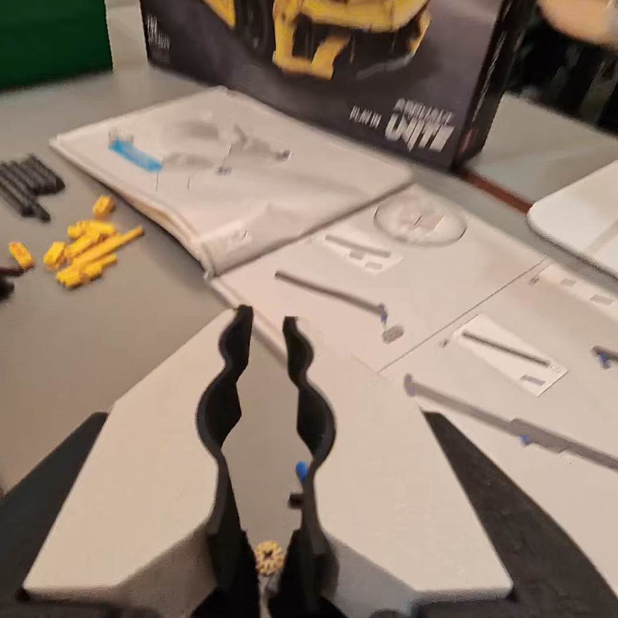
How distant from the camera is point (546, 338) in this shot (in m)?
0.285

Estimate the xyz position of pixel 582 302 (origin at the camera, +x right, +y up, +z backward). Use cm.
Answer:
(16.5, 0.0, -31.0)

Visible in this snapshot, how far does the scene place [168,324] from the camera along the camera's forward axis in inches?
11.04

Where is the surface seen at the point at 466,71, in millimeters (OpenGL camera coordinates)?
(111, 167, -383)

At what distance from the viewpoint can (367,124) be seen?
0.449 meters

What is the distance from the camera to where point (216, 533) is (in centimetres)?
6.7

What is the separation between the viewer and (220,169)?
1.318ft

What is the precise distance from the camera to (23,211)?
0.348 m

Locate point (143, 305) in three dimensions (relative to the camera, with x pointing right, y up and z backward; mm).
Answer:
(-104, 0, -290)

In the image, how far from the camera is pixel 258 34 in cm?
47.2

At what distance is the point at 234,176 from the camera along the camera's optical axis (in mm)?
385

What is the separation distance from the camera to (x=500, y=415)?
9.55 inches
